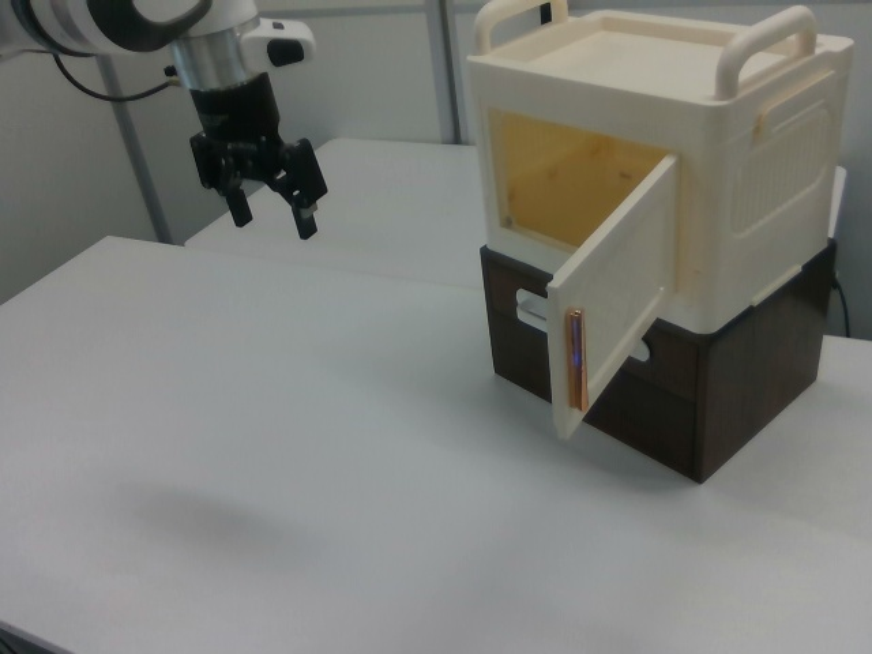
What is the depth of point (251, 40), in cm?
74.1
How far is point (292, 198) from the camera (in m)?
0.822
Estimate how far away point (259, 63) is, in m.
0.754
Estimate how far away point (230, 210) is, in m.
0.888
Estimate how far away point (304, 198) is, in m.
0.811
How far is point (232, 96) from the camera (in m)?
0.764
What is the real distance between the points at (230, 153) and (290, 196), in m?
0.076
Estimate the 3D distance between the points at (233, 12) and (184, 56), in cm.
5.9
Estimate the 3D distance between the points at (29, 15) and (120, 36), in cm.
9.0
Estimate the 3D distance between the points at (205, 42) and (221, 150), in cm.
13.3
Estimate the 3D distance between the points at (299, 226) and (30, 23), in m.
0.294
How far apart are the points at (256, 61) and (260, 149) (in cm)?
8.7
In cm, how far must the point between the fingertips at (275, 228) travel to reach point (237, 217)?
4.6
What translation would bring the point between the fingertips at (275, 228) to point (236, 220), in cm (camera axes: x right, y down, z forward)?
-4.5, -1.0, 1.0
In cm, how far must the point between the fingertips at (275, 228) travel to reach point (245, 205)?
4.8
